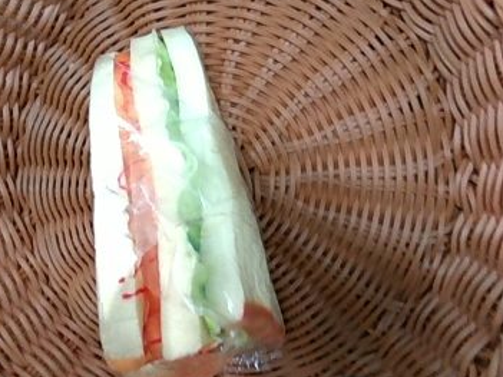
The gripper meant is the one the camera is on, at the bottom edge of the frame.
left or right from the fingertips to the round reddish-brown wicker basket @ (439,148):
right
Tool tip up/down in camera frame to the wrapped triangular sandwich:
up
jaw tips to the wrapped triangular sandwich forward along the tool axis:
2.2 cm
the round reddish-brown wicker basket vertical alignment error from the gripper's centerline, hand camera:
up by 5.4 cm
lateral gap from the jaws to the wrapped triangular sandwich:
left by 0.2 cm
